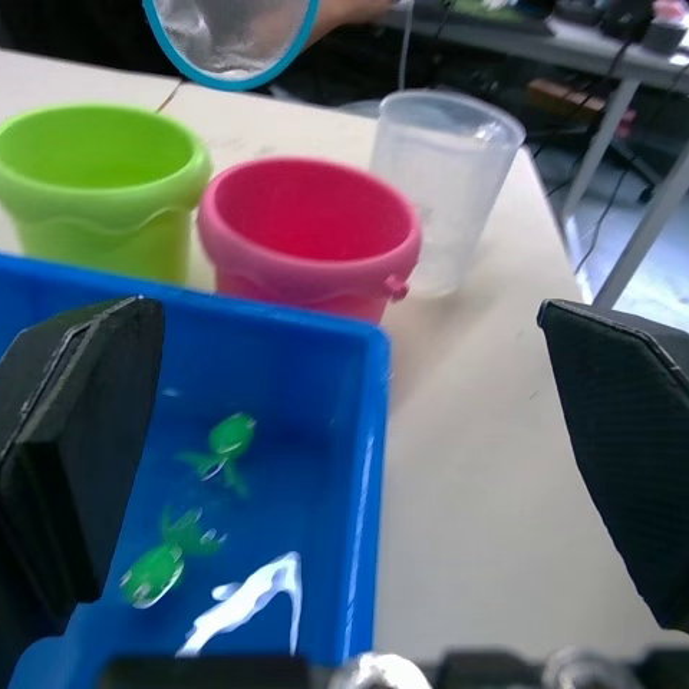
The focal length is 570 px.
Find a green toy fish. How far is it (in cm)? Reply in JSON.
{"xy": [155, 573], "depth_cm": 19.3}
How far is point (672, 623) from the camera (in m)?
0.069
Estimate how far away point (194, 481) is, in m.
0.240
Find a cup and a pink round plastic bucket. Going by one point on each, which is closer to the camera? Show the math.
Cup: at (445, 147), depth ≈ 33.0 cm
Pink round plastic bucket: at (280, 257), depth ≈ 23.9 cm
Depths: 23.9 < 33.0
Answer: pink round plastic bucket
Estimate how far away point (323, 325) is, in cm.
23.2
